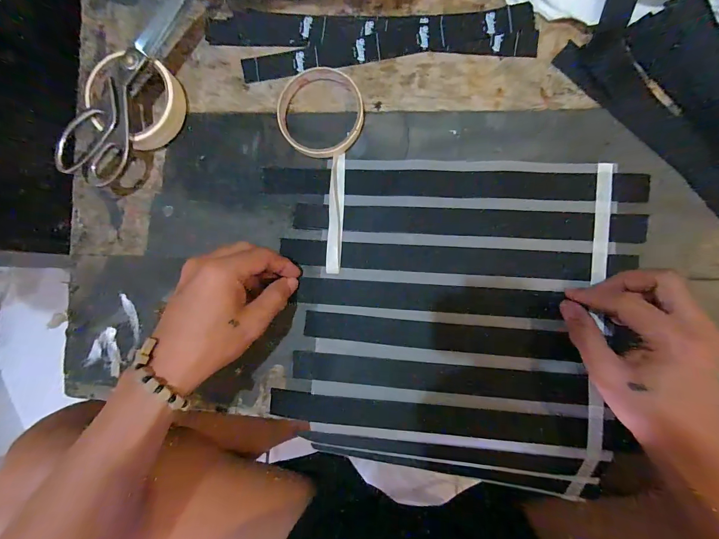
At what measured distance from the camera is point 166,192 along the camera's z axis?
34.8 centimetres

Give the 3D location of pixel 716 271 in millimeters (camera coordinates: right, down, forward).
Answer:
(308, 2, 287)

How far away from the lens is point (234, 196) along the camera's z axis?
0.34 meters

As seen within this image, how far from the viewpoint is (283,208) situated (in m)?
0.34

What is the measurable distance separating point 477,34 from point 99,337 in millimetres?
486

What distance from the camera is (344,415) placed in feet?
1.07

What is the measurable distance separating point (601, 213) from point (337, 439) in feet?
1.06

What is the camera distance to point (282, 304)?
0.30 m

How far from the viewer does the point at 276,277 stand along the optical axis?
1.007ft

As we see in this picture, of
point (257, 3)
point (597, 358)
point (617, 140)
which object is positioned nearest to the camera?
point (597, 358)

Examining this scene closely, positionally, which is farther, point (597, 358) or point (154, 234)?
point (154, 234)

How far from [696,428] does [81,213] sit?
1.859 feet

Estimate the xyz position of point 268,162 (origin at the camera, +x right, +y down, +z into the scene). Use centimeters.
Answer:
(-9.3, -10.9, 33.8)

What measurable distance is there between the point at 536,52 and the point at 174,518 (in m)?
0.55

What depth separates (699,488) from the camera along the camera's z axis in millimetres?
223

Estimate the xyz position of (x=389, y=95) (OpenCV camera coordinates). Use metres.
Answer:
(0.030, -0.171, 0.327)

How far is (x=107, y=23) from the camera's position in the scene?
35.4 cm

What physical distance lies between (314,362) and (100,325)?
0.23m

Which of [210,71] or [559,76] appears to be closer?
[559,76]

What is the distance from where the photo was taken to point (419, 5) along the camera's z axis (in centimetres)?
32.6

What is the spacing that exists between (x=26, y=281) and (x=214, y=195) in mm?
855

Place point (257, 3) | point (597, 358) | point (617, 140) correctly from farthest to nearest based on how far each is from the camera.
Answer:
point (257, 3), point (617, 140), point (597, 358)

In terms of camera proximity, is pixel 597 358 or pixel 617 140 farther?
pixel 617 140
